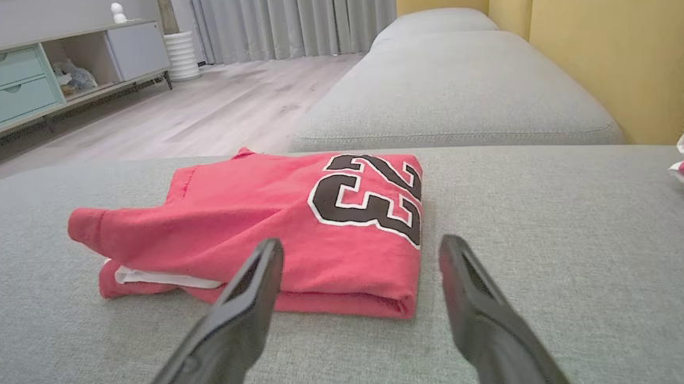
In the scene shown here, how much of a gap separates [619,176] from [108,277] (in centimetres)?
40.7

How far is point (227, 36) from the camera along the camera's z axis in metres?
3.84

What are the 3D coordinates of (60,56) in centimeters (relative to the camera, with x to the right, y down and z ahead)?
(-174.0, -84.2, 246.7)

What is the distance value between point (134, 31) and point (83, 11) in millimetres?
364

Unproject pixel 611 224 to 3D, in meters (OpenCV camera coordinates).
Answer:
(0.188, 0.023, 0.260)

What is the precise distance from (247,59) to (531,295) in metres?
4.05

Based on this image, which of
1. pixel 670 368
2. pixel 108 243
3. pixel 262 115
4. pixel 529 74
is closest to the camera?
pixel 670 368

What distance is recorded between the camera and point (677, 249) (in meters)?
0.23

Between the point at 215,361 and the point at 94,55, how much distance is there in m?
3.01

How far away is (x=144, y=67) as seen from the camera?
8.987 feet

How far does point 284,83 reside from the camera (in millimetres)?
2728

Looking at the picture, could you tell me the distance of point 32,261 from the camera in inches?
12.26

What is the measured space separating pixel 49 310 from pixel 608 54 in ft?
2.84

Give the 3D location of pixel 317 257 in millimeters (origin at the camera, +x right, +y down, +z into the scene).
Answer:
(-14, 37, 215)

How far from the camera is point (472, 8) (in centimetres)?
246.6

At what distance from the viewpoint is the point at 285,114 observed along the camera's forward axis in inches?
80.89

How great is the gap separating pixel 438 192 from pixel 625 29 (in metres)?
0.56

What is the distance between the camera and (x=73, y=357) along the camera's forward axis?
0.720 feet

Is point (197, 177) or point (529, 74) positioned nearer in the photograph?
point (197, 177)

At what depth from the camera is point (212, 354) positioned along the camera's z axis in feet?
0.23

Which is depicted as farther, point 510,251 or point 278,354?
point 510,251

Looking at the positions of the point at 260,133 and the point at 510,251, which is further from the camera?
the point at 260,133

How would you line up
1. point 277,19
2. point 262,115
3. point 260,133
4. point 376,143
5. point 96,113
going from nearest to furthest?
1. point 376,143
2. point 260,133
3. point 262,115
4. point 96,113
5. point 277,19
